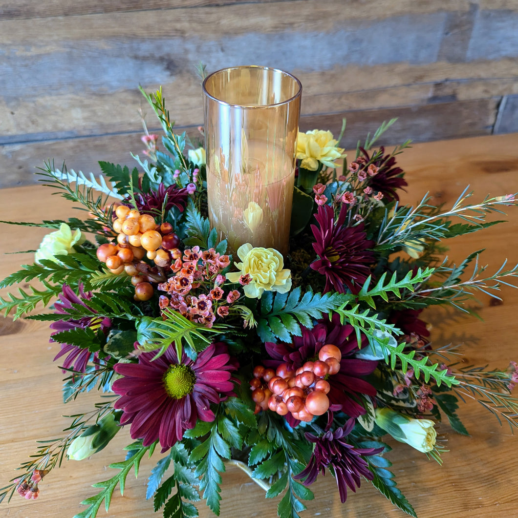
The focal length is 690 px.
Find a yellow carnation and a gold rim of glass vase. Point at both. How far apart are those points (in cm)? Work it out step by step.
Yellow carnation: pixel (261, 271), depth ≈ 53.2 cm
Gold rim of glass vase: pixel (230, 70), depth ≈ 57.0 cm
Offset across the image ≈ 16.7 cm
Depth offset = 57.0 - 53.2 = 3.8 cm
Straight-line distance = √(offset across the image² + depth offset²) = √(16.7² + 3.8²) = 17.1 cm
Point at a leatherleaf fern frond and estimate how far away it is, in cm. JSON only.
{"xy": [293, 312], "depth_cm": 55.3}
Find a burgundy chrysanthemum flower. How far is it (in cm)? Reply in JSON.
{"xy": [172, 392], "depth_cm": 53.5}
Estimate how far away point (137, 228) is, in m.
0.55
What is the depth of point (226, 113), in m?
0.52
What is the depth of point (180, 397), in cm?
53.5
